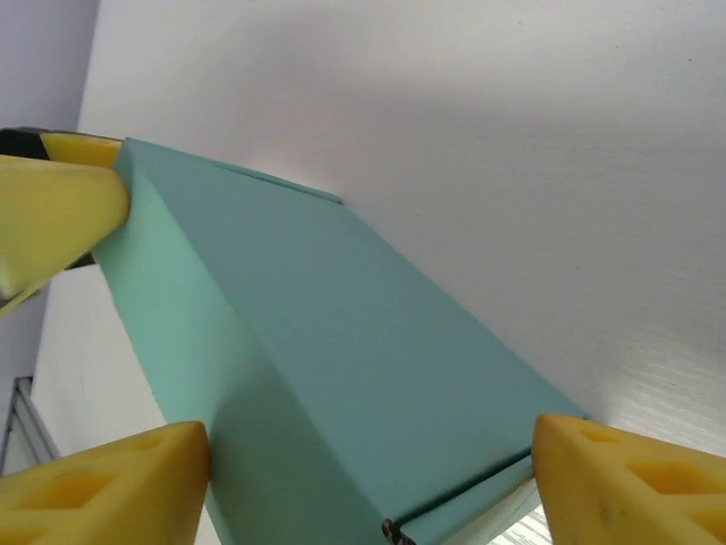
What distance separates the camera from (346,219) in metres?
0.19

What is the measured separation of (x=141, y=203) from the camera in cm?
13.5

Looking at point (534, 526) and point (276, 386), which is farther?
point (534, 526)

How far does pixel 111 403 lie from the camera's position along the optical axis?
1.233ft

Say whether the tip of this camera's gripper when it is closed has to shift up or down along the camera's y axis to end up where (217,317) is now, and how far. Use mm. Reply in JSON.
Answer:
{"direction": "up", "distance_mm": 25}

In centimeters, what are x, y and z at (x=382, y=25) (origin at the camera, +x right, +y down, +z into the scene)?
(0.8, -11.6, 20.8)

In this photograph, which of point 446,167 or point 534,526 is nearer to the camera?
point 534,526

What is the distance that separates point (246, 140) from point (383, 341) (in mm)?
203

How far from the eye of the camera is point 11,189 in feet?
0.35

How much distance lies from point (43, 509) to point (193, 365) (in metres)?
0.04

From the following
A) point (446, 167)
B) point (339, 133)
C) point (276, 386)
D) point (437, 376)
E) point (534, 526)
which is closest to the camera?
point (276, 386)

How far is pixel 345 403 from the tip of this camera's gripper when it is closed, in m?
0.01

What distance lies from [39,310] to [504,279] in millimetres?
663

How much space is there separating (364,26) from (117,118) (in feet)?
1.05

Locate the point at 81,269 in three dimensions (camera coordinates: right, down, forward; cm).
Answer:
(-30.6, -0.2, 47.3)

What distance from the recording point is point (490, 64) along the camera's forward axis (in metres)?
0.17

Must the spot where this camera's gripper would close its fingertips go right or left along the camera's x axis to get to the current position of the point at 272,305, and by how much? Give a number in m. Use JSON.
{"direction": "left", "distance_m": 0.022}

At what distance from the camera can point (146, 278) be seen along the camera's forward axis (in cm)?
12.7

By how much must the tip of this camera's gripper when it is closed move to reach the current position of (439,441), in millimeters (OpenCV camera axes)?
(14, -2, -7)

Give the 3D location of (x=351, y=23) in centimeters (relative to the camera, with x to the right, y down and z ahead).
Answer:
(-0.7, -12.6, 22.3)

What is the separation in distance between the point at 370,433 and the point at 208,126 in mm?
283

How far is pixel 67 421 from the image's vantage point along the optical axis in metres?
0.46

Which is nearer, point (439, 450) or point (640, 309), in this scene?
point (439, 450)

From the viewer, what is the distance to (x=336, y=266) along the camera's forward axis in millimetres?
141

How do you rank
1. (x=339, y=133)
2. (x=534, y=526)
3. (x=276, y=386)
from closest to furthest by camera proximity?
(x=276, y=386) → (x=534, y=526) → (x=339, y=133)

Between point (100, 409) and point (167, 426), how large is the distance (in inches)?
14.88

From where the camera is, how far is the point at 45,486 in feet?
0.22
